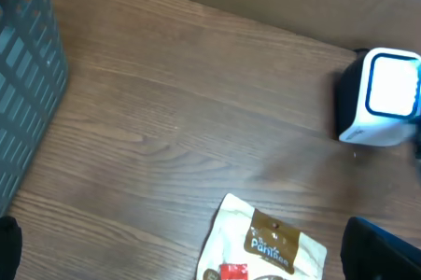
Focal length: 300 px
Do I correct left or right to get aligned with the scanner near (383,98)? right
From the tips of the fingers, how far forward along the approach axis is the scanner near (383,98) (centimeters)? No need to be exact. 31
